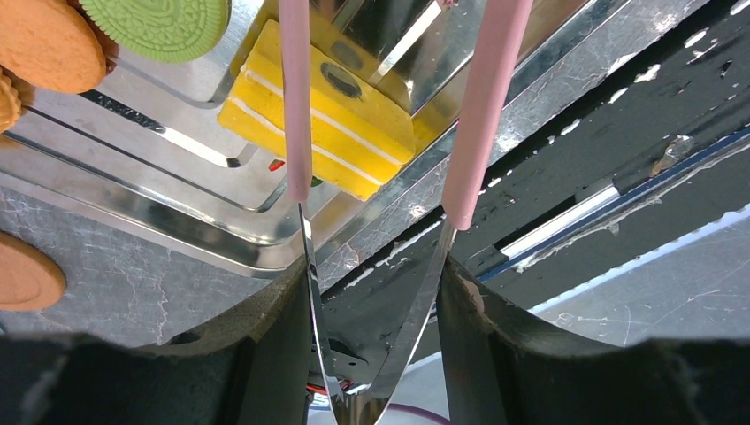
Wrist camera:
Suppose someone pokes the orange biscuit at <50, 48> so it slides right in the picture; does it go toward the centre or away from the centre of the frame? Toward the centre
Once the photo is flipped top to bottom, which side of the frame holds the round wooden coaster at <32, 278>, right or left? Left
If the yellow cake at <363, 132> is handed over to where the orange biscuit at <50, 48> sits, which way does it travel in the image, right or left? Left
